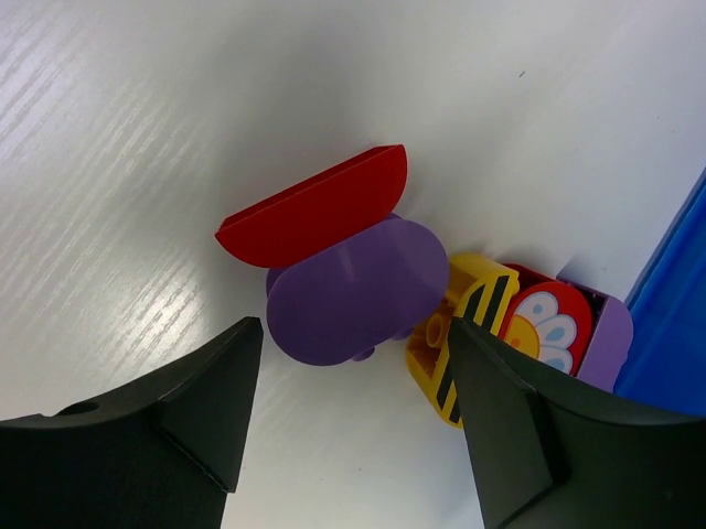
Query: Figure out the length of the purple rounded plastic brick at (354, 297).
Result: 63 mm
Query: Let's figure out how wide the purple rounded plastic brick at (354, 297) is.
Result: 37 mm
Query: What's the length of the vector from the yellow lego at (481, 289) to the purple rounded plastic brick at (354, 297)?
Result: 45 mm
